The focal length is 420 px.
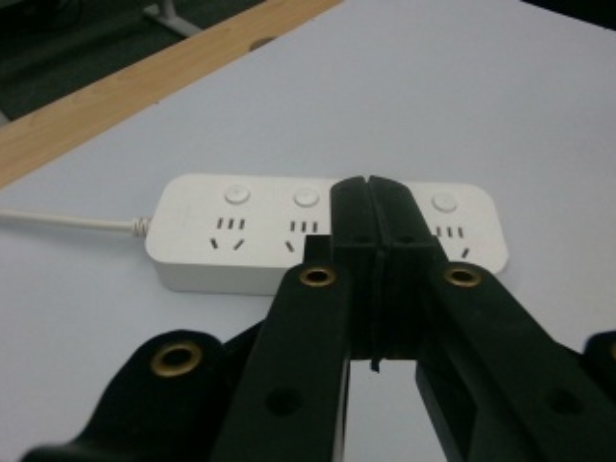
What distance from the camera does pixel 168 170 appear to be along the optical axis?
31.7 cm

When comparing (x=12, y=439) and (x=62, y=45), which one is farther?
(x=62, y=45)

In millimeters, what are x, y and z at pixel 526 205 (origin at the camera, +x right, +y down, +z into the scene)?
(158, -19, 290)

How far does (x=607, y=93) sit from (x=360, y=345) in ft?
1.359

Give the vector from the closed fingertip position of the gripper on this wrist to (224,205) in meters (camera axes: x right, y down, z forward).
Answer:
(-0.067, -0.018, 0.143)

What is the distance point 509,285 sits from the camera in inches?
9.89

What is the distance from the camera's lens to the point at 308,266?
0.080 m

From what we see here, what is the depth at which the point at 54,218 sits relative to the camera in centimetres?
26.7

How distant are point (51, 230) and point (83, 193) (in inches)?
1.34

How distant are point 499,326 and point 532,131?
33.1 centimetres

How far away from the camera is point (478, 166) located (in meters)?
0.314

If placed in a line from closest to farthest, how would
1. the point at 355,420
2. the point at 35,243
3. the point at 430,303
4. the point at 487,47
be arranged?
the point at 430,303, the point at 355,420, the point at 35,243, the point at 487,47

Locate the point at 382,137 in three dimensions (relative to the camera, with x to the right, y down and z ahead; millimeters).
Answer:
(60, -75, 335)

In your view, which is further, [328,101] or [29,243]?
[328,101]

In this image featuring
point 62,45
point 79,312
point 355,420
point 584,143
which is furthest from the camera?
point 62,45

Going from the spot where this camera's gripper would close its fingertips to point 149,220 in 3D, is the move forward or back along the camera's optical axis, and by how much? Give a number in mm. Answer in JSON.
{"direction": "forward", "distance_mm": 148}

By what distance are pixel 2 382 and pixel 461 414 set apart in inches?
9.83

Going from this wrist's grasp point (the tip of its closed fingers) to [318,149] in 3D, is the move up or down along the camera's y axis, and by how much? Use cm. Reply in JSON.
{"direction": "up", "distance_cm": 6.6}

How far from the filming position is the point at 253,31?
0.470m

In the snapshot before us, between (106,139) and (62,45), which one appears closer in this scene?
(106,139)

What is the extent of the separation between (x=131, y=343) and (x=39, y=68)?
164.2cm

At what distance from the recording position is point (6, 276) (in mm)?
267

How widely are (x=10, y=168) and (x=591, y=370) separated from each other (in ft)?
1.334

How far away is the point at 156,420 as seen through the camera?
0.052 meters

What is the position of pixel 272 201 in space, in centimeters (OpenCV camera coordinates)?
(-2.1, -1.8, 25.5)

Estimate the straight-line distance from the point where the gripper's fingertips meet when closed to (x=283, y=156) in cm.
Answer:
22.4

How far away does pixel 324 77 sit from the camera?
384mm
